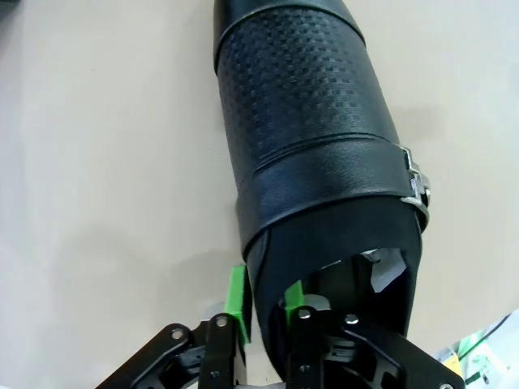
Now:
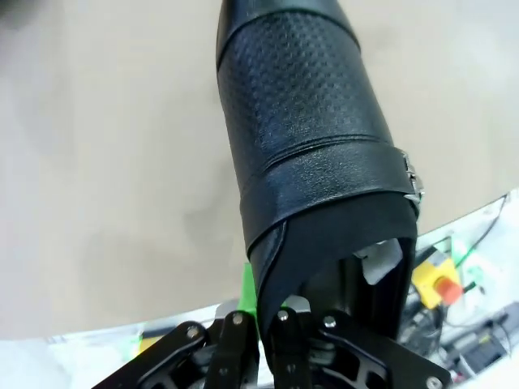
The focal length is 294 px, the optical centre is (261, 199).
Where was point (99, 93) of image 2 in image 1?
[45, 171]
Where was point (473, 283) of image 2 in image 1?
[478, 374]
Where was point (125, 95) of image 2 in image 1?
[71, 179]
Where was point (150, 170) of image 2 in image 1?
[102, 273]
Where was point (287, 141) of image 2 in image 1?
moved
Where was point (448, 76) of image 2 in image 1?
[497, 174]
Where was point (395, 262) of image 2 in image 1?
on the gripper
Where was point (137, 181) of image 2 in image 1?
[89, 281]
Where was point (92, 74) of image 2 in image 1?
[37, 146]
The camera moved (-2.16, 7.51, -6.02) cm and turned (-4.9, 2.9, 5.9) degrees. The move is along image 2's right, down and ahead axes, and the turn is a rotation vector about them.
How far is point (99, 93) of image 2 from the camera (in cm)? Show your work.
Same point in image 1: (45, 171)
Lens distortion: too large to triangulate
Estimated depth ≈ 21.9 cm
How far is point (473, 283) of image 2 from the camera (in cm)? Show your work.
Same point in image 1: (478, 374)
Lens distortion: too large to triangulate
Estimated depth ≈ 44.2 cm
